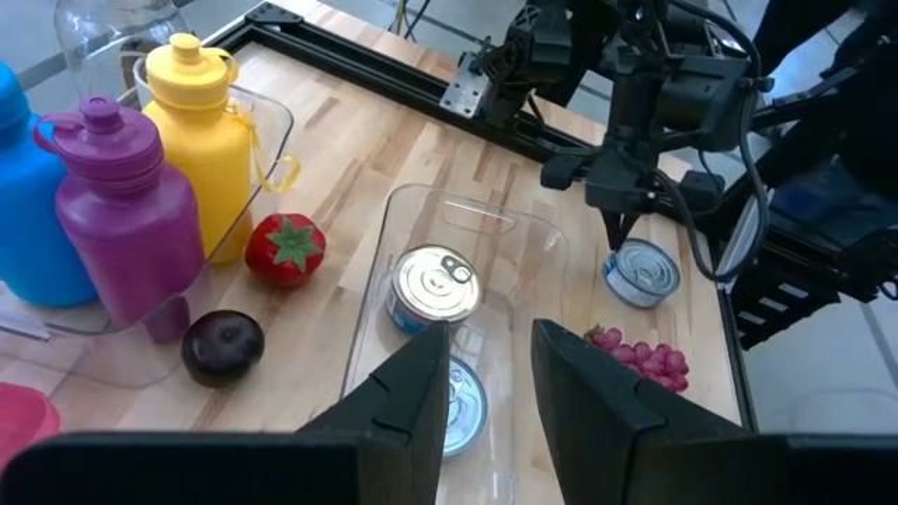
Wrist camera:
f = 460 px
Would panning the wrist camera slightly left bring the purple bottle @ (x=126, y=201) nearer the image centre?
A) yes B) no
A
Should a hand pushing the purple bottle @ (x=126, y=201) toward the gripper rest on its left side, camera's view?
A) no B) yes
B
